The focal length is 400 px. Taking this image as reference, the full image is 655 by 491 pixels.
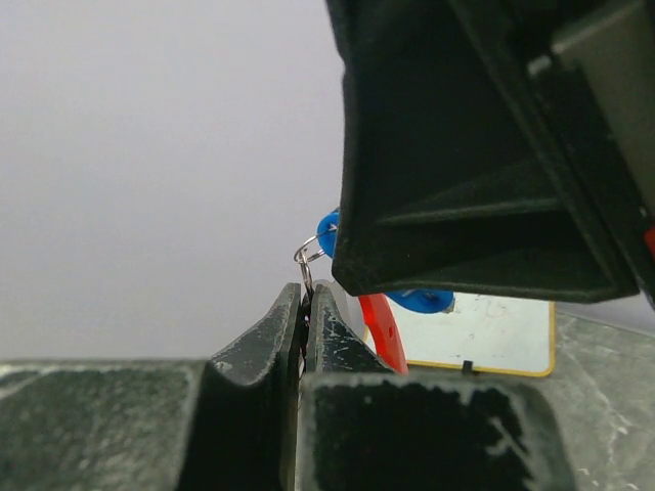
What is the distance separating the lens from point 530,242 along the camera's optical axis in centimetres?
8.2

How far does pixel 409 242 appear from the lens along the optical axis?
0.334ft

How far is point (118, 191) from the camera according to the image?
21.63 inches

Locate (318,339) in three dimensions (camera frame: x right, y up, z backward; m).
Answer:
(-0.002, -0.021, -0.094)

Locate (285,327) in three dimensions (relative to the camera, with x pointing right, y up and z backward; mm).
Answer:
(-10, -20, -101)

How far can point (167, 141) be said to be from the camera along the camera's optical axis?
571 millimetres

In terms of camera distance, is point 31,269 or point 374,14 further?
point 31,269

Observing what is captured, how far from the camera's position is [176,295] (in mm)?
607

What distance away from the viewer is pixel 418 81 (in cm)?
6.7

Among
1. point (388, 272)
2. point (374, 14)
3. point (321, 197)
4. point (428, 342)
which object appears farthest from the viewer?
point (321, 197)

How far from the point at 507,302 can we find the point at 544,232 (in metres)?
0.608

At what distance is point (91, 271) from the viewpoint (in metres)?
0.547

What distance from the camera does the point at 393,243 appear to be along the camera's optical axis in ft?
0.346

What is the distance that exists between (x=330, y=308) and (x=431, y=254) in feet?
0.114

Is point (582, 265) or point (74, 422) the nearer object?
point (74, 422)

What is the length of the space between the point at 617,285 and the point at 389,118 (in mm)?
50

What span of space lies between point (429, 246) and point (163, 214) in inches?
21.76
